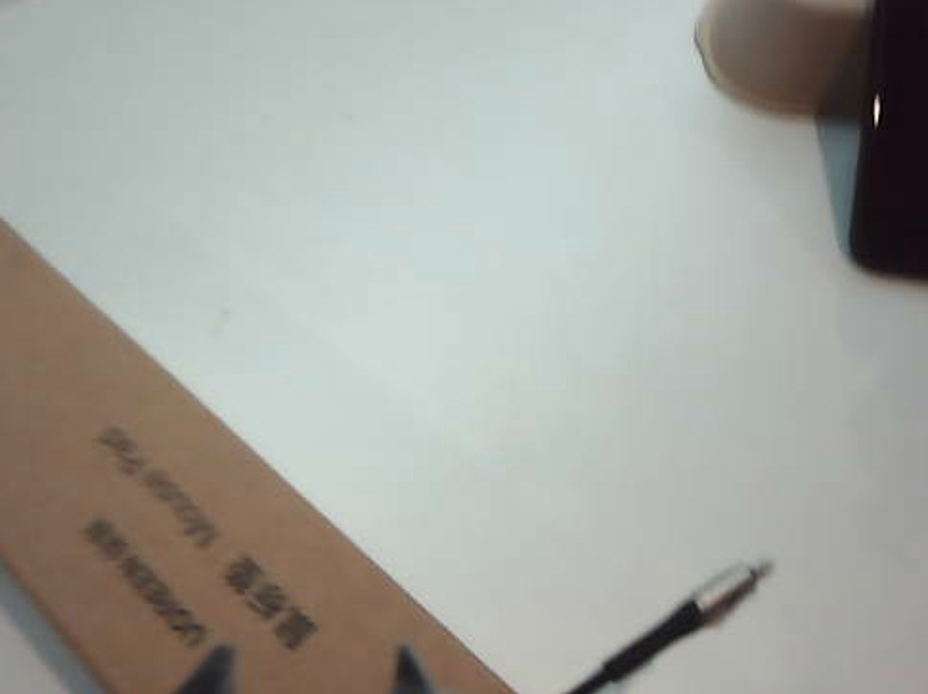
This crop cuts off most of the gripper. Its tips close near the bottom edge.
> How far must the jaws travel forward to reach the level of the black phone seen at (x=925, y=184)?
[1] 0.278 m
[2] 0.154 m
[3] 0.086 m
[1]
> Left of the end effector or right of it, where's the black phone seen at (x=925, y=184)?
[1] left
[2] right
[2]
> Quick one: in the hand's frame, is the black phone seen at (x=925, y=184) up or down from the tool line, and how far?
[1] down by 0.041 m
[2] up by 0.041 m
[1]
